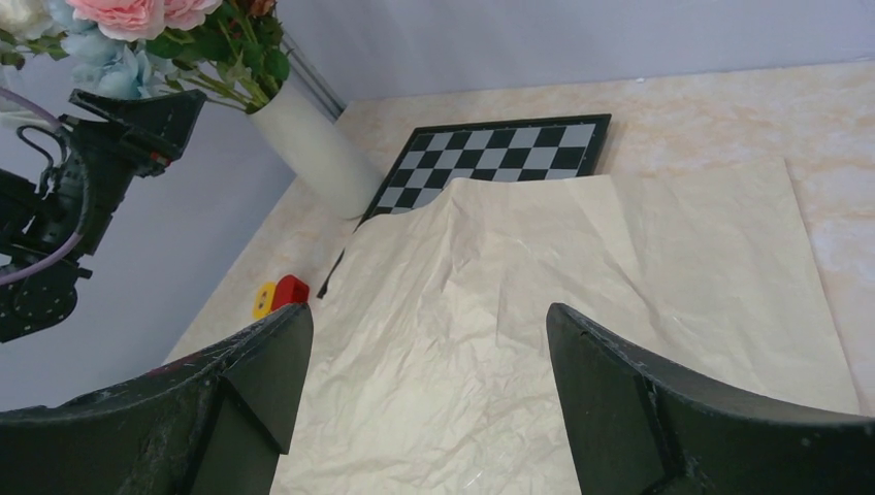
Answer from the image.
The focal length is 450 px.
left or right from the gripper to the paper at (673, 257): right
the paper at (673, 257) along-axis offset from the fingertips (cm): 18.2
